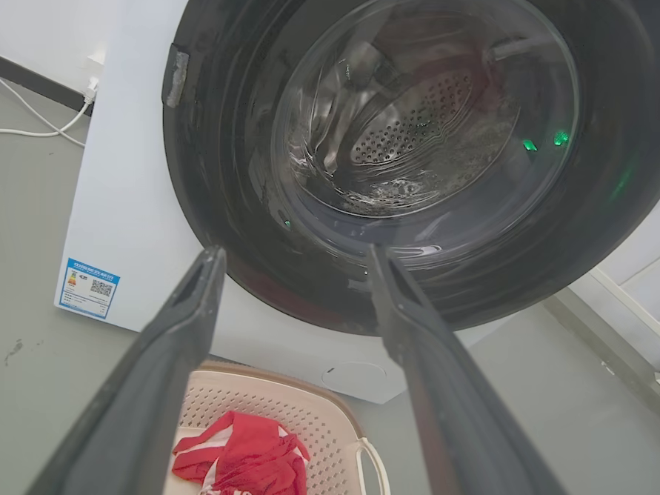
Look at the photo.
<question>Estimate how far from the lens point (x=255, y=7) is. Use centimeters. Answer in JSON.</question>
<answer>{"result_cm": 28.5}</answer>
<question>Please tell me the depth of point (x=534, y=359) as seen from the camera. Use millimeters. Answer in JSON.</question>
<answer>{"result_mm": 1328}</answer>
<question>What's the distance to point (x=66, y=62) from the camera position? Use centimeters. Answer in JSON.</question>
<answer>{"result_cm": 88.5}</answer>
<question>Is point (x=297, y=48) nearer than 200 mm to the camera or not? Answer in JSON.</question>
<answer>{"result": false}</answer>
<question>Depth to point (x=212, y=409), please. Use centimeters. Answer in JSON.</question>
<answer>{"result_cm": 52.3}</answer>
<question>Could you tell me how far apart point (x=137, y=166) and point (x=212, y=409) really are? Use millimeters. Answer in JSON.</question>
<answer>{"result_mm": 355}</answer>
